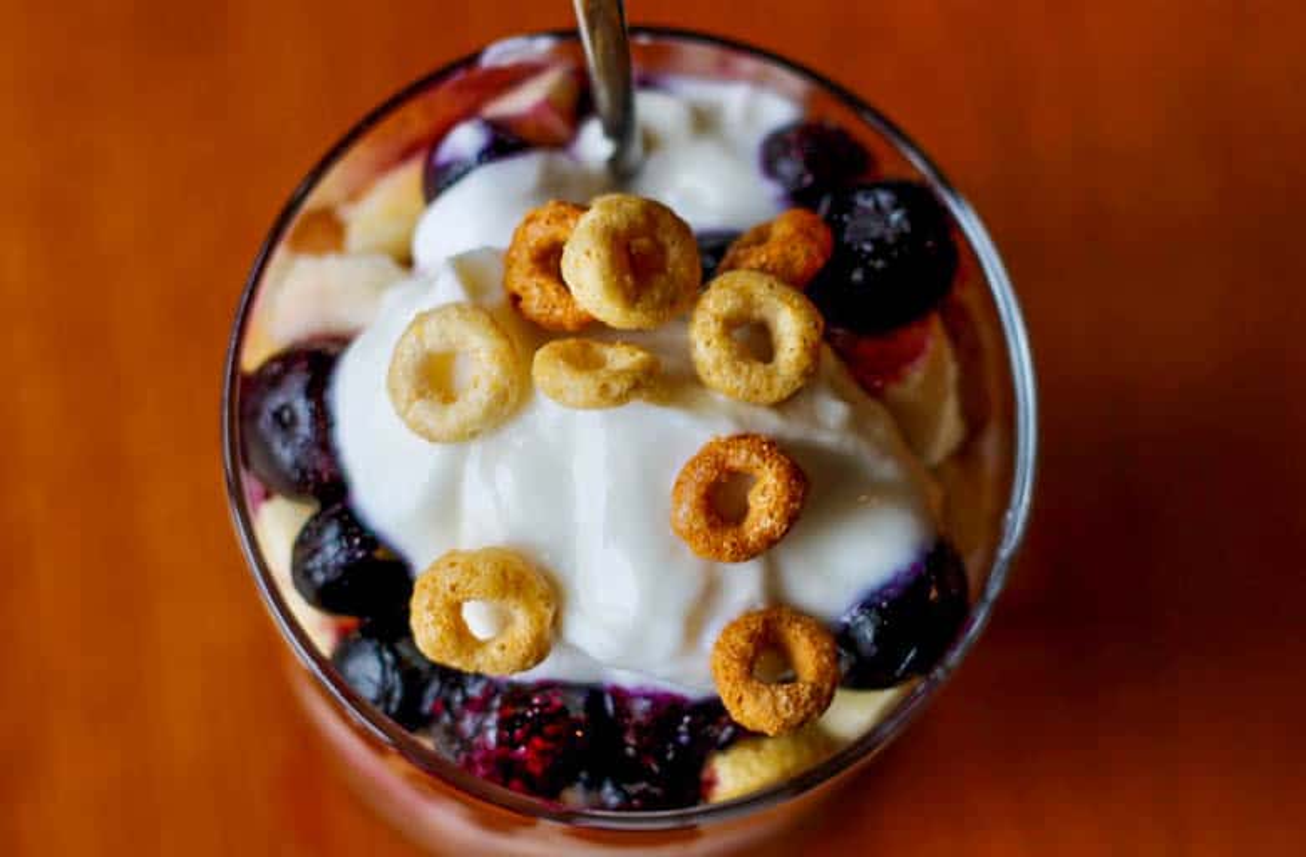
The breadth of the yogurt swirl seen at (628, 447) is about 5 centimeters.
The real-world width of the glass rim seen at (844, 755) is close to 8 centimeters.
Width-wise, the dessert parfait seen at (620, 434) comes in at 7 centimeters.
